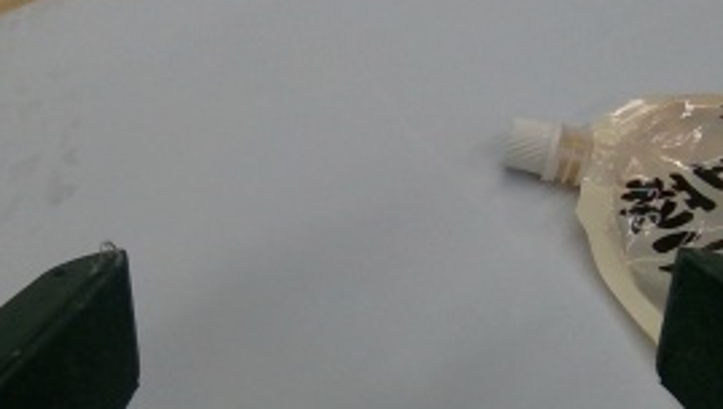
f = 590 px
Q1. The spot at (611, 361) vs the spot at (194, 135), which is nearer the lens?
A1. spot at (611, 361)

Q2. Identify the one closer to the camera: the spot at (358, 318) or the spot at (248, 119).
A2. spot at (358, 318)

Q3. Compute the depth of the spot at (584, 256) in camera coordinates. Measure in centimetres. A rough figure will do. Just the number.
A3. 19

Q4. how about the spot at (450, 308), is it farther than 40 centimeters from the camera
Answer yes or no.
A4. No

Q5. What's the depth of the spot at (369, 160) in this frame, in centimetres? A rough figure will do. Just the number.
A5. 23

